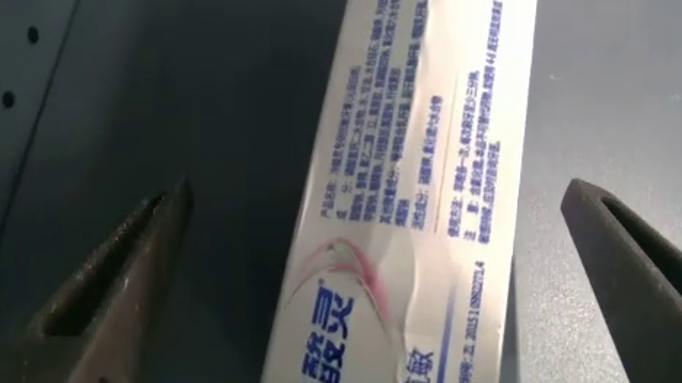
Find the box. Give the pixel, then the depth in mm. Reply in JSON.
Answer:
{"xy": [420, 201], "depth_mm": 88}

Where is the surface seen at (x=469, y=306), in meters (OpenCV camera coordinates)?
(0.023, 0.021, 0.085)

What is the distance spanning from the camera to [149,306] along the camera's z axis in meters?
0.096

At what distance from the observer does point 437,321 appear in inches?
3.28

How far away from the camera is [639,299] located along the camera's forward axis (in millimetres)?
89

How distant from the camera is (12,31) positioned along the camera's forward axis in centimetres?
14.6

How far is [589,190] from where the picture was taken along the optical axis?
11.1 centimetres

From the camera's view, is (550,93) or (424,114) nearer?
(424,114)

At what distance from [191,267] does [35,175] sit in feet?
0.201

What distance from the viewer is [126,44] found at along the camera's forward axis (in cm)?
17.3

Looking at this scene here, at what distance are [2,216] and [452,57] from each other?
146 millimetres

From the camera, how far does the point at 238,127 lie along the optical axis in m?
0.163

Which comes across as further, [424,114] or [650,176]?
[650,176]

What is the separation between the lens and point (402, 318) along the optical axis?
0.083 meters

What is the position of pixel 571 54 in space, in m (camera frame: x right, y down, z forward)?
(0.079, -0.047, 0.164)

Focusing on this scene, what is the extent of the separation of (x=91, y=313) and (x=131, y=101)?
0.101m

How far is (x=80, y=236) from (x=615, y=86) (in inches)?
7.19
